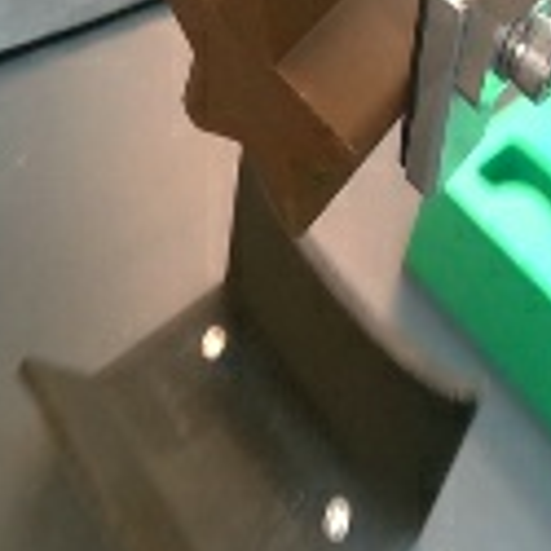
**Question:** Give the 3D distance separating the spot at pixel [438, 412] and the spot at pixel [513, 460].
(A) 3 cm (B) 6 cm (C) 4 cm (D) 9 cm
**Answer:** D

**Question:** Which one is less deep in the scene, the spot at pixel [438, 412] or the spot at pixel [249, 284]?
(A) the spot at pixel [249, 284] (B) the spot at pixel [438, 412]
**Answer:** B

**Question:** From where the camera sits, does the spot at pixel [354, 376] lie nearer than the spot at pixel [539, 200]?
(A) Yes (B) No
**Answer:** A

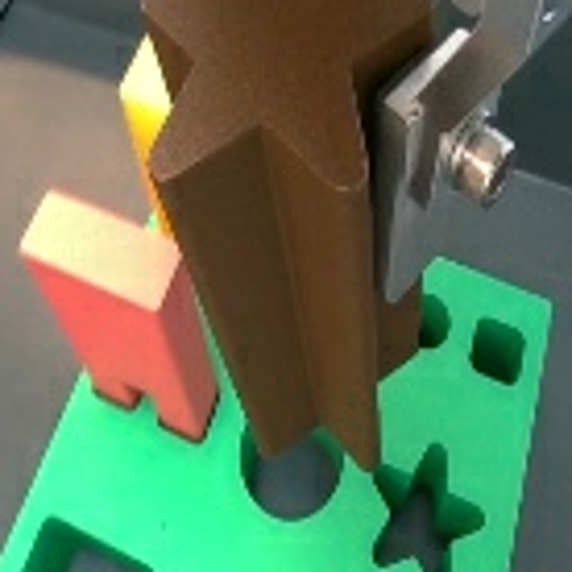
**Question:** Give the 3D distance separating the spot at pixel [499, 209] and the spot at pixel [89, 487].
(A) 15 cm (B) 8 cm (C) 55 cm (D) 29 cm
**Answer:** D

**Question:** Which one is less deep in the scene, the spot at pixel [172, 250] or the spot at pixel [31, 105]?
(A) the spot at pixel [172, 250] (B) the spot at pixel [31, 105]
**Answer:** A

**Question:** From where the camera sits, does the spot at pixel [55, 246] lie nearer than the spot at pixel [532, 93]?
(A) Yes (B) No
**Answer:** A

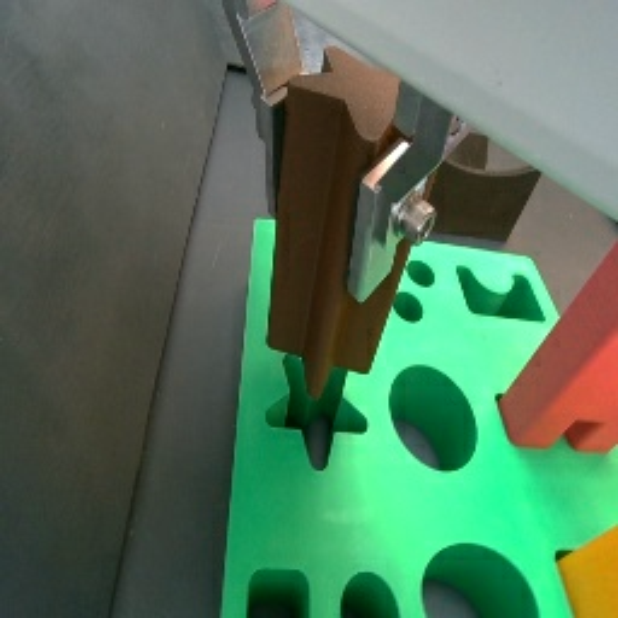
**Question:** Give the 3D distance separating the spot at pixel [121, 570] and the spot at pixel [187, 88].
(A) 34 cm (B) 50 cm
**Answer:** A

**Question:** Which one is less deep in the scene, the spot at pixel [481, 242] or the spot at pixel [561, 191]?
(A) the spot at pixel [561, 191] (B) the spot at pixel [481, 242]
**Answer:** B

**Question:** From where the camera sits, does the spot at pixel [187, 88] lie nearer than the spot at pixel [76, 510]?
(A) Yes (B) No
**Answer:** B

